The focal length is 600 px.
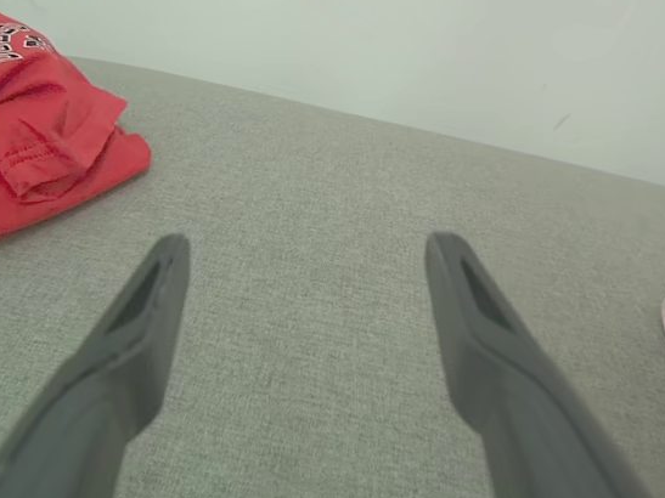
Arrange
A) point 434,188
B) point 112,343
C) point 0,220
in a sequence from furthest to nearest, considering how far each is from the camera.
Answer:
point 434,188 > point 0,220 > point 112,343

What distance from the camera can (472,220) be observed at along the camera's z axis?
0.370 meters

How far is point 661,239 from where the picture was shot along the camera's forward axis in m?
0.408

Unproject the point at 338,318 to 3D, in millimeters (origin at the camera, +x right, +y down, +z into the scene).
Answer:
(3, 33, 277)

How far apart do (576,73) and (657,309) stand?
373 mm

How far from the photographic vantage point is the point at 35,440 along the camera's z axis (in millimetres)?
68

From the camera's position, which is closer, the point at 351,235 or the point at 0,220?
the point at 0,220

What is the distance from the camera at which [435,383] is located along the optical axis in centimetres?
25.9

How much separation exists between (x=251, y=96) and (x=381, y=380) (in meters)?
0.334

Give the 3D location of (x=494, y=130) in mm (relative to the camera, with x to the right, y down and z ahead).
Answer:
(178, -131, 660)

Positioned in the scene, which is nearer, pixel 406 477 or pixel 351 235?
pixel 406 477

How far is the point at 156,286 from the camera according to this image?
0.094 metres

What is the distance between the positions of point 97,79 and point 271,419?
14.52 inches

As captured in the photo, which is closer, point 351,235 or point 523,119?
point 351,235

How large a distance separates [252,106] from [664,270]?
1.050 ft

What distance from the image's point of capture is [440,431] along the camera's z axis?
0.242 metres

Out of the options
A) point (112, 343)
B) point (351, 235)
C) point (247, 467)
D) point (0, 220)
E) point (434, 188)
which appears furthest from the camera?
point (434, 188)

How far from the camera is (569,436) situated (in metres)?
0.069

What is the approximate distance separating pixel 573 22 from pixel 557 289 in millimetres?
389

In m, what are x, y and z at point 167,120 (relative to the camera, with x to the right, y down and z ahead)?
(-0.119, -0.092, 0.416)

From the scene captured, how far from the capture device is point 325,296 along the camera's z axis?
287 mm

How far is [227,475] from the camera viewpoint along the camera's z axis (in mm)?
213

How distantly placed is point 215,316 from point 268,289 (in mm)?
31
